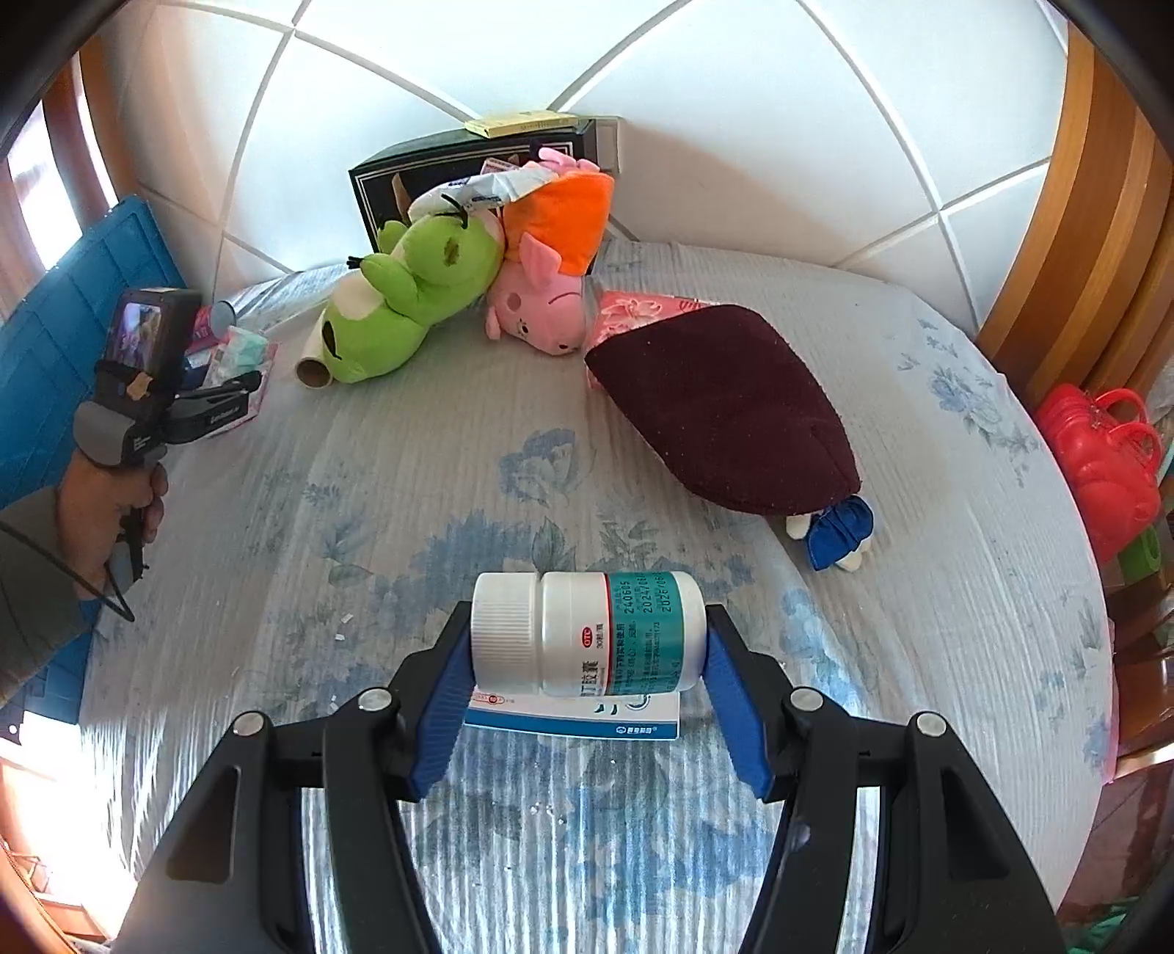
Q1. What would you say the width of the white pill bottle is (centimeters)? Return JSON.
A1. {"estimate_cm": 3.2}

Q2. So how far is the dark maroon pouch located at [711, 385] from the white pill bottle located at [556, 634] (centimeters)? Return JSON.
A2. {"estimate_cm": 24.2}

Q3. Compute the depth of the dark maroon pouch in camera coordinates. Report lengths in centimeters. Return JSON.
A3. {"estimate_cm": 29.8}

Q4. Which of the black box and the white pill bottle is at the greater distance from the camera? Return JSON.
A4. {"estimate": "black box"}

